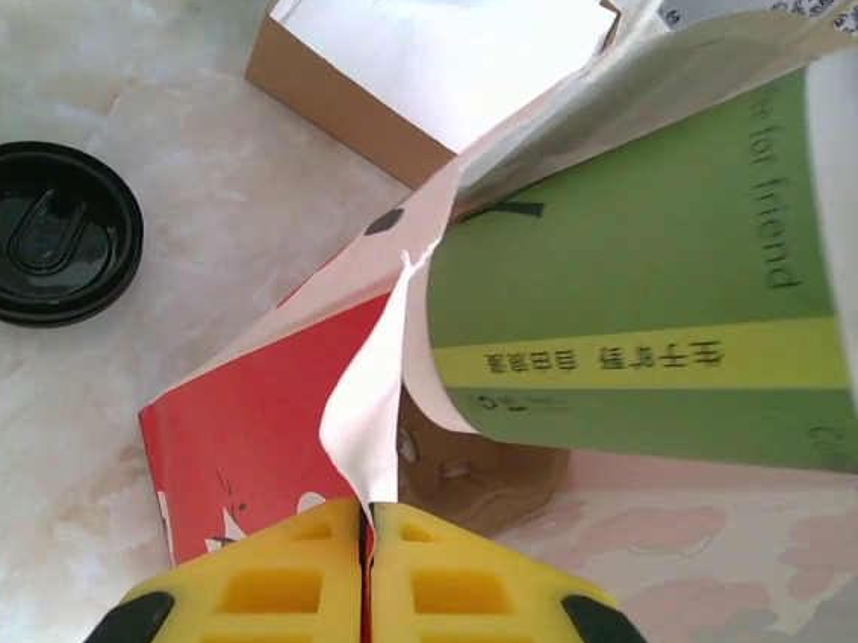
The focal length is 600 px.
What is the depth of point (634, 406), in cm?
11.4
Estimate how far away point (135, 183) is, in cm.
33.4
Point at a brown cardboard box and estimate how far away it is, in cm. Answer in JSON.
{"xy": [285, 67], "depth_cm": 35.3}
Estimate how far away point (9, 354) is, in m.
0.29
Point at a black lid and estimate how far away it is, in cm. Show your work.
Pixel: (35, 230)
Opposite edges: (34, 142), (34, 326)
Span in pixels = 326 - 142 = 184 px
True span ≈ 9.0 cm
Depth = focal length × true span / span in pixels = 600 × 9.0 / 184 = 29.3 cm
